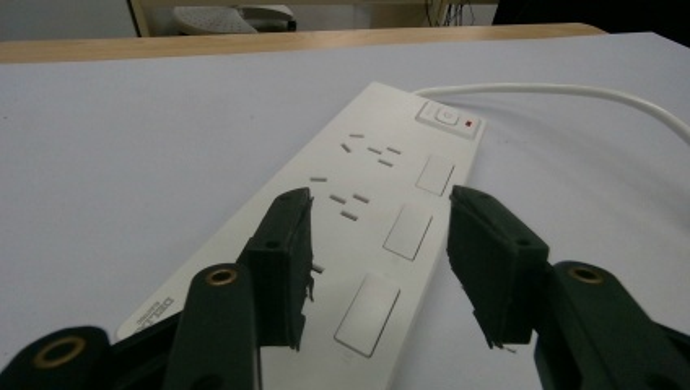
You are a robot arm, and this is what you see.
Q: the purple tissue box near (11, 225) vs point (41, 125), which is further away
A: No purple tissue box in view.
